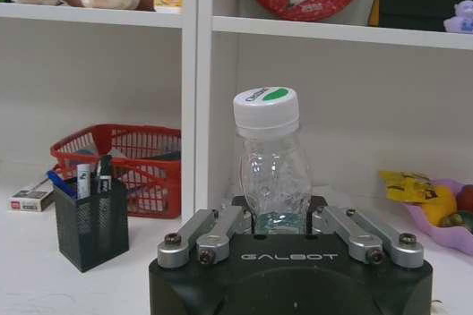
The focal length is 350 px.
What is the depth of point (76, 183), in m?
0.489
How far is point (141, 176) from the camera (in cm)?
55.6
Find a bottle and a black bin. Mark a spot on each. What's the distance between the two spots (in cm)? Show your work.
Bottle: pixel (275, 172), depth ~ 16.5 cm
Black bin: pixel (91, 223), depth ~ 45.1 cm
Gap in the image plane ~ 24.9 cm
Depth gap = 45.1 - 16.5 = 28.6 cm
Distance = sqrt(gap in the image plane**2 + depth gap**2) = sqrt(24.9**2 + 28.6**2) = 37.9 cm
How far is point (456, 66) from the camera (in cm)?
63.6
